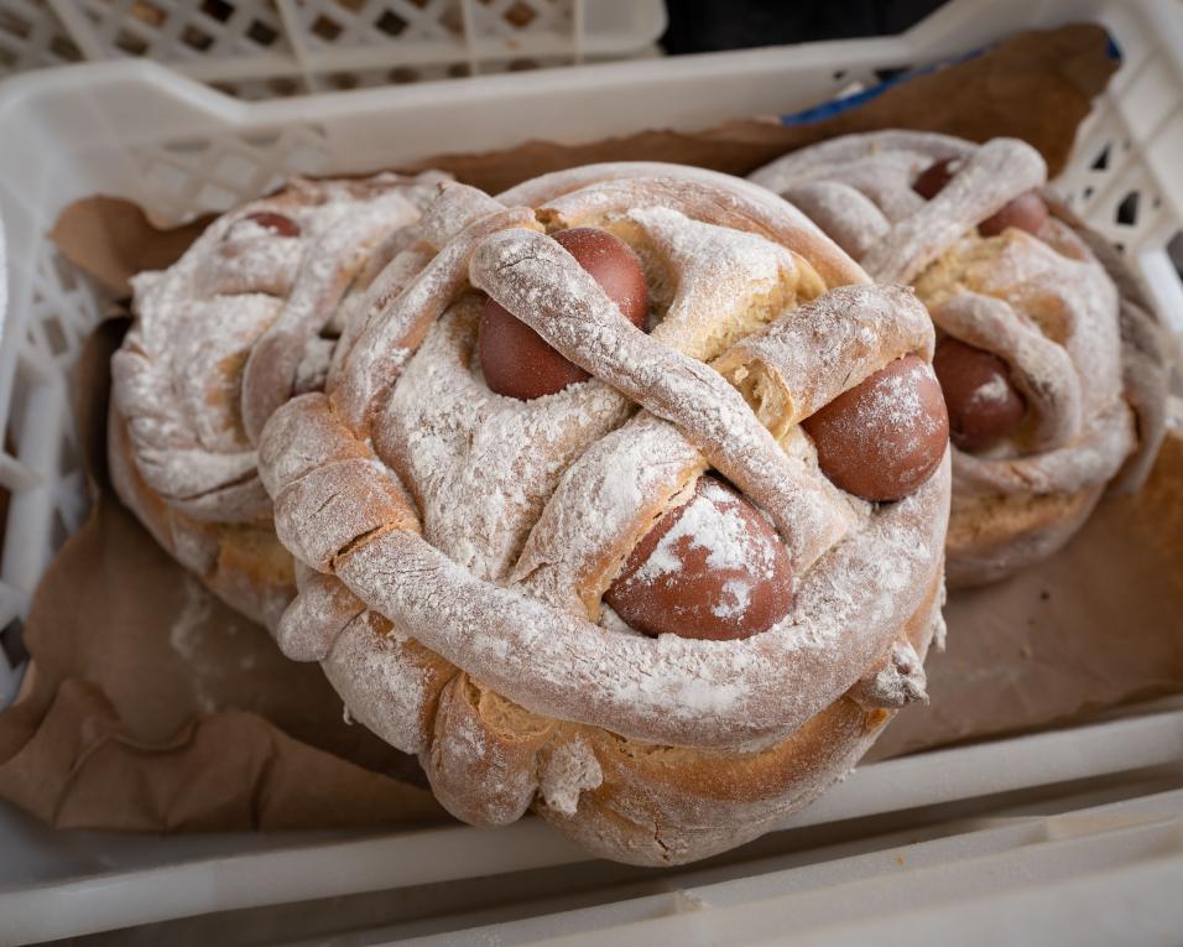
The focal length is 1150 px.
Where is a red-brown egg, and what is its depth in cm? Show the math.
Location: (705, 570)
Opposite edges: (606, 602), (782, 547)
Span in the image = sqrt((782 - 606)**2 + (602 - 547)**2) = 184 px
Real span ~ 5.2 cm
Distance from the camera = focal length * real span / span in the image = 1150 * 5.2 / 184 = 32.5 cm
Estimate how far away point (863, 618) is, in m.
0.335
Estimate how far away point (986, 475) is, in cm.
47.6
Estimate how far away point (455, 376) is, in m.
0.370
